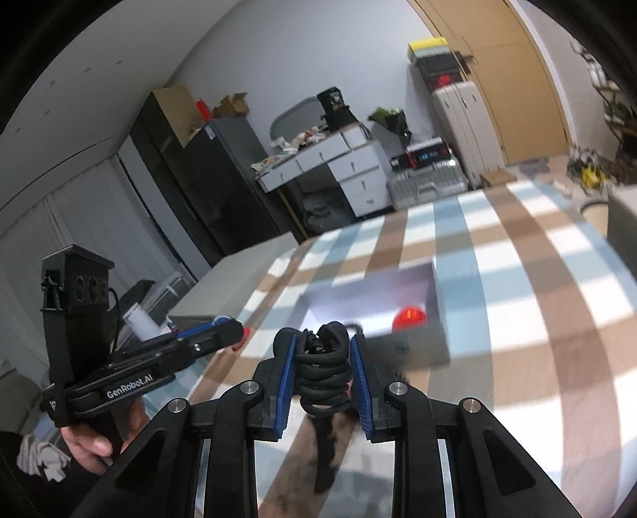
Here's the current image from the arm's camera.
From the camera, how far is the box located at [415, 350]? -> 21 centimetres
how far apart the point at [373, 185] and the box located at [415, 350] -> 159 centimetres
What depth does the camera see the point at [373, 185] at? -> 160 centimetres
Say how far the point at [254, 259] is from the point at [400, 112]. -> 152 centimetres
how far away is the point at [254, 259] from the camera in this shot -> 69 centimetres
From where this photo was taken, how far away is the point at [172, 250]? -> 286 centimetres
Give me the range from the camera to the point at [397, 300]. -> 30 centimetres
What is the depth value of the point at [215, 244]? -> 258 centimetres
